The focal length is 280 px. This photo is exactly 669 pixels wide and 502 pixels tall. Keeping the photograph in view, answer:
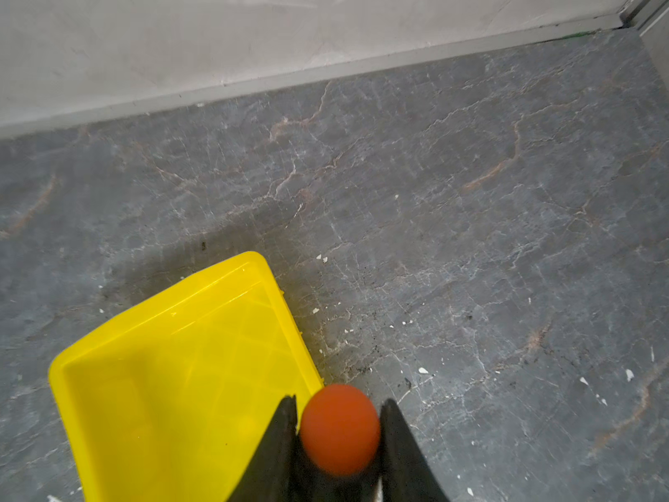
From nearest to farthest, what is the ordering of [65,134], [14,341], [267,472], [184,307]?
[267,472], [184,307], [14,341], [65,134]

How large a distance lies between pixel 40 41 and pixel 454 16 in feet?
1.487

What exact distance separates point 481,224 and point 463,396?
6.84 inches

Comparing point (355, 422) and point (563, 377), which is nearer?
point (355, 422)

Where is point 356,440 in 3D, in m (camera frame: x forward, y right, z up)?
(0.072, 0.006, -0.045)

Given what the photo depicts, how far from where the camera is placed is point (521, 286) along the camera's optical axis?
300 millimetres

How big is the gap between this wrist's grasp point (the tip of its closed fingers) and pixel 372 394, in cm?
20.5

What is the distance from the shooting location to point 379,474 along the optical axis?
74 mm

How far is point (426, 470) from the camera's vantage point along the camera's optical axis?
0.064m

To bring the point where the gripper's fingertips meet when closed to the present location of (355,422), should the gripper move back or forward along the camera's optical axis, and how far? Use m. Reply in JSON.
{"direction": "back", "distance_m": 0.020}

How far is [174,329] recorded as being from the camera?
27.9 cm

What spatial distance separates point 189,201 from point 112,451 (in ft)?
0.738

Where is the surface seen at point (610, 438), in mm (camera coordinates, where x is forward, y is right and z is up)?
(265, 269, -170)

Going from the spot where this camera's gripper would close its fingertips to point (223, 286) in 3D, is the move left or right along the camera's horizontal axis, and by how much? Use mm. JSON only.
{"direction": "left", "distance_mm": 98}

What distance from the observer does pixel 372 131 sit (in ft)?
1.138

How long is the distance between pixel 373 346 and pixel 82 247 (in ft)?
1.085

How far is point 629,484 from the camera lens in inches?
10.10

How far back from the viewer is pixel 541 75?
0.362m

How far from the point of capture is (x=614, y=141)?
1.111 feet

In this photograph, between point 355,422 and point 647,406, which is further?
point 647,406

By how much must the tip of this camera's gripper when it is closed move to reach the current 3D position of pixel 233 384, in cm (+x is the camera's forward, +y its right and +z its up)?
(18.1, -9.9, -7.0)

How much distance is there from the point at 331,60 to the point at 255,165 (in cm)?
16.4

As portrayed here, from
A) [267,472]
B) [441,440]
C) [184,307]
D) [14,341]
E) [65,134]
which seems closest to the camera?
[267,472]

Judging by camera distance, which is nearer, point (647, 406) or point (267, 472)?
point (267, 472)

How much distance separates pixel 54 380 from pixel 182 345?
0.090 m

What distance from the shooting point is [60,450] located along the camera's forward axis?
27.4 cm

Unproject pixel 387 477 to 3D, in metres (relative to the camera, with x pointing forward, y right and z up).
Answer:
(0.068, 0.013, -0.052)
